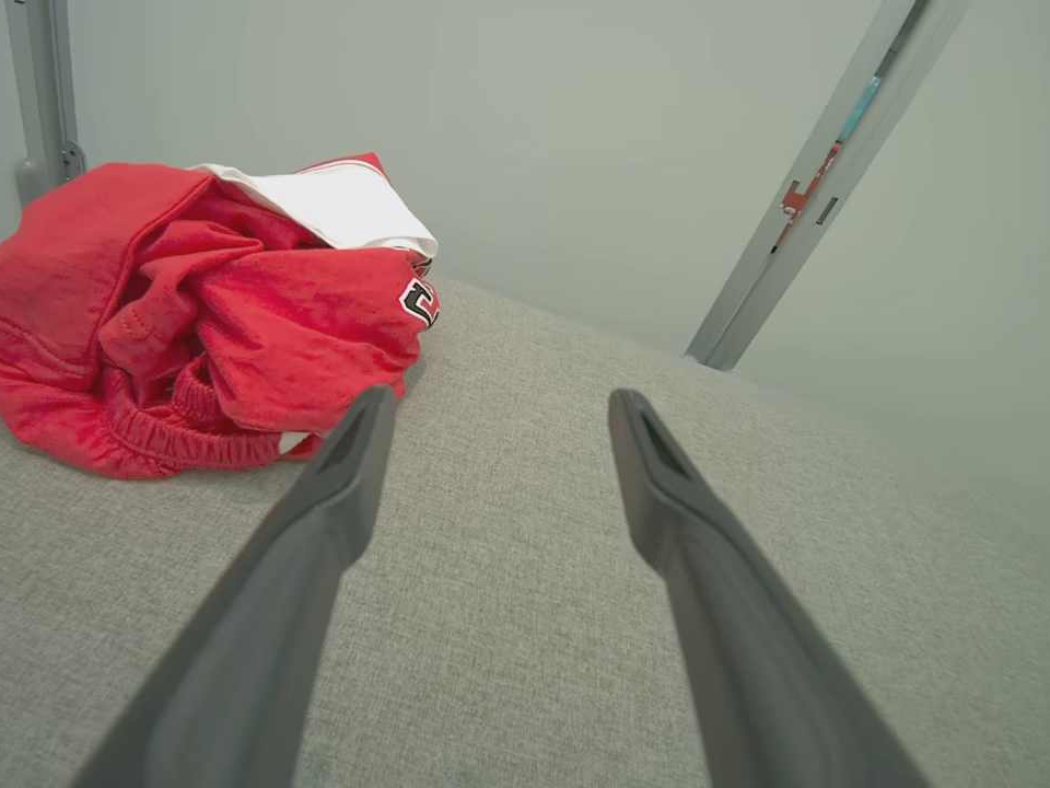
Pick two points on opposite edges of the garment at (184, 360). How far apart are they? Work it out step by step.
Actual size ≈ 13.1 cm
Edge pixels: (155, 476), (229, 182)
Apparent size = √((229 − 155)² + (476 − 182)²) = 303 px
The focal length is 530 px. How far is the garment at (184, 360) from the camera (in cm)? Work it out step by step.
Depth = focal length × actual size ÷ apparent size = 530 × 13.1 ÷ 303 = 22.9 cm
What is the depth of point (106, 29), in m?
0.674
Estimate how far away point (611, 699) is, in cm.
19.8
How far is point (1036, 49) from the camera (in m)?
0.516
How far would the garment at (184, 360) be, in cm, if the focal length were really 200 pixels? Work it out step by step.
Depth = focal length × actual size ÷ apparent size = 200 × 13.1 ÷ 303 = 8.6 cm
